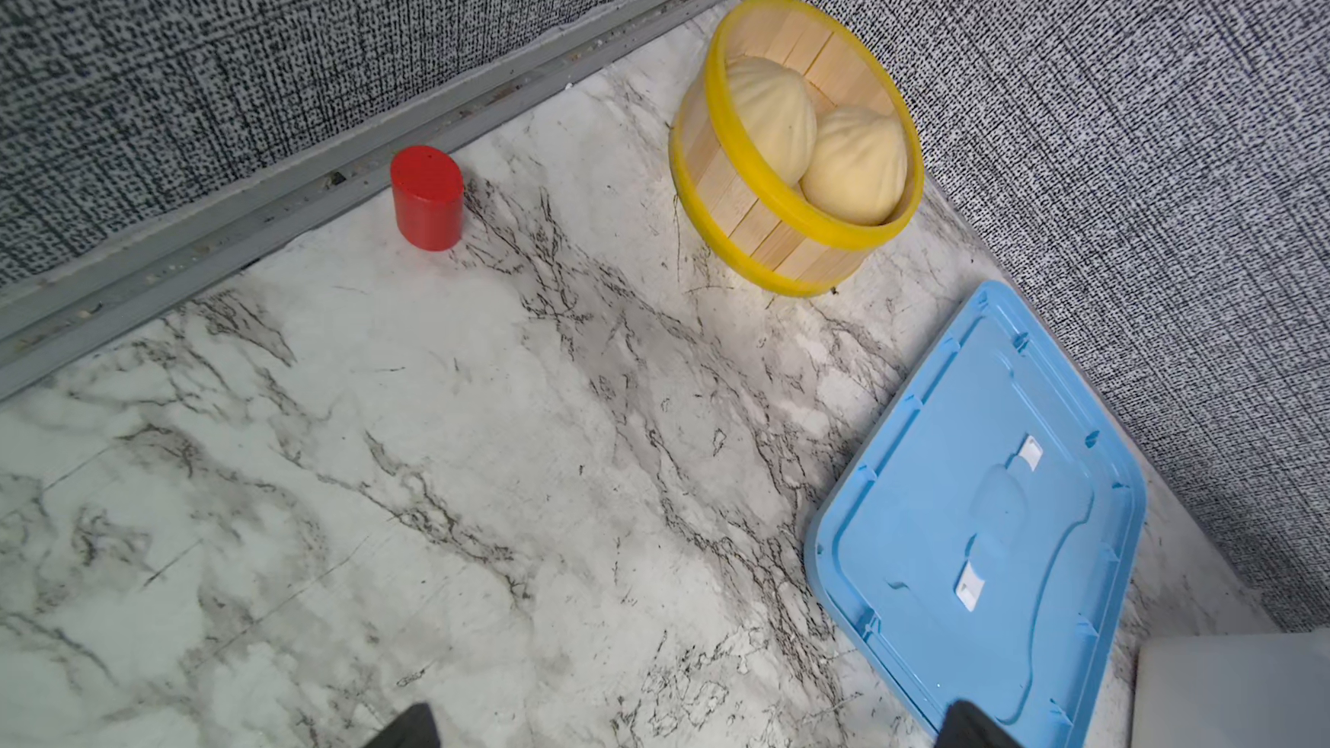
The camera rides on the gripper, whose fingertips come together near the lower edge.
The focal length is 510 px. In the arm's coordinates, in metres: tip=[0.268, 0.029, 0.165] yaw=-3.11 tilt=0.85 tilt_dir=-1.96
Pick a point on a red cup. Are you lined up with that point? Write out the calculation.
Red cup: at (427, 198)
Where the gripper would land if lowered vertically: (531, 659)
Offset right in the image ≈ -0.066 m
Offset up in the image ≈ 0.185 m
Image right, in the arm's axes = (cos(yaw), sin(yaw)) = (cos(-3.11), sin(-3.11)) = (-1.000, -0.032)
Image up, in the arm's axes = (-sin(yaw), cos(yaw)) = (0.032, -1.000)
Move = offset right * image right + offset up * image up = -0.066 * (-1.000, -0.032) + 0.185 * (0.032, -1.000) = (0.072, -0.183) m
New position = tip + move = (0.268, 0.029) + (0.072, -0.183) = (0.340, -0.154) m
Length of the move = sqrt(0.072^2 + (-0.183)^2) = 0.197 m
Lined up (within 0.02 m)? 0.197 >= 0.02, so no
